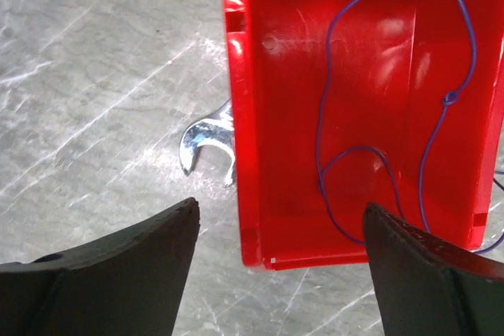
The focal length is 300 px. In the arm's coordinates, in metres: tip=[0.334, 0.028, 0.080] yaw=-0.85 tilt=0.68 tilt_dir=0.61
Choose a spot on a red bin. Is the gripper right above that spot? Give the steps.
Red bin: pixel (242, 140)
Going straight down, the gripper lands at: (276, 174)
Gap right in the picture: about -0.018 m
Gap up in the picture: about 0.033 m
Picture right, in the arm's axes = (cos(yaw), sin(yaw)) = (cos(-0.85), sin(-0.85)) = (0.660, -0.751)
Picture up, in the arm's axes = (-sin(yaw), cos(yaw)) = (0.751, 0.660)
Move = gap right * picture right + gap up * picture up = -0.018 * (0.660, -0.751) + 0.033 * (0.751, 0.660) = (0.013, 0.035) m
Target = tip + move = (0.334, 0.028) + (0.013, 0.035) = (0.347, 0.063) m
Distance to move = sqrt(0.013^2 + 0.035^2) = 0.037 m
Lined up (within 0.02 m)? 0.037 >= 0.02, so no
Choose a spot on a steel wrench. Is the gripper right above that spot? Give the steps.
Steel wrench: pixel (204, 136)
Going straight down, the gripper lands at: (276, 174)
Gap right in the picture: about -0.049 m
Gap up in the picture: about 0.026 m
Picture right, in the arm's axes = (cos(yaw), sin(yaw)) = (cos(-0.85), sin(-0.85)) = (0.660, -0.751)
Picture up, in the arm's axes = (-sin(yaw), cos(yaw)) = (0.751, 0.660)
Move = gap right * picture right + gap up * picture up = -0.049 * (0.660, -0.751) + 0.026 * (0.751, 0.660) = (-0.013, 0.054) m
Target = tip + move = (0.334, 0.028) + (-0.013, 0.054) = (0.321, 0.082) m
Distance to move = sqrt((-0.013)^2 + 0.054^2) = 0.056 m
Lined up (within 0.02 m)? 0.056 >= 0.02, so no
